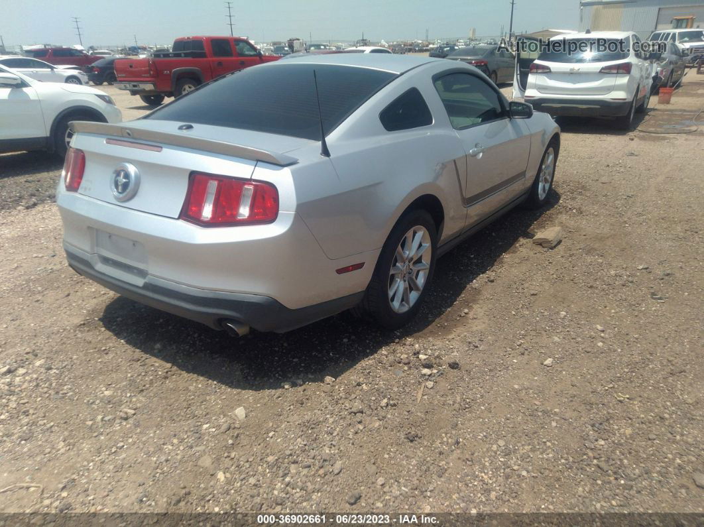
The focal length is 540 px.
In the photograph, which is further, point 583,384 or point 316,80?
point 316,80

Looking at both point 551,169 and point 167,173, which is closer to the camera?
point 167,173

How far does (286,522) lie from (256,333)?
1.46 meters

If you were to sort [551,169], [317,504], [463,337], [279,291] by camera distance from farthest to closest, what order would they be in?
[551,169]
[463,337]
[279,291]
[317,504]

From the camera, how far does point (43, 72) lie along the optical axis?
1927 cm

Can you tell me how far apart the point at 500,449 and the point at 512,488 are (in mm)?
231

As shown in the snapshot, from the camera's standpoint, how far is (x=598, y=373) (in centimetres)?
298

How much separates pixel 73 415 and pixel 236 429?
825 mm

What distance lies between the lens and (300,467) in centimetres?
237

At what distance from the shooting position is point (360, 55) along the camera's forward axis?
4.09 m

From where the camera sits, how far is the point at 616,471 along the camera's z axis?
232 centimetres

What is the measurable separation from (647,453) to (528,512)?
0.70 metres

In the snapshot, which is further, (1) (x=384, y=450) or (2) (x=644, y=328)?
(2) (x=644, y=328)

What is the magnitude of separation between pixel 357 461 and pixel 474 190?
2288 mm

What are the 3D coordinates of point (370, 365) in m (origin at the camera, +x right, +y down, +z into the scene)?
(0.10, 0.58, 3.07)

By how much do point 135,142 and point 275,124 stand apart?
29.7 inches

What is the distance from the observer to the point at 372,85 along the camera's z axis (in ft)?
11.0

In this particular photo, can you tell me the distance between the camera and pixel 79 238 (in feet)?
10.0

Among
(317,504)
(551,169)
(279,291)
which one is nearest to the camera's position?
(317,504)

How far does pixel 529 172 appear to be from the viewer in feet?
16.5

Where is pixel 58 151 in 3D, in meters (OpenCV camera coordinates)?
(-4.23, -1.62, 7.80)

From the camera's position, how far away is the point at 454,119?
12.6 feet

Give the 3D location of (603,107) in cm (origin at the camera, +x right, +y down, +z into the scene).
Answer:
(440, -272, 945)
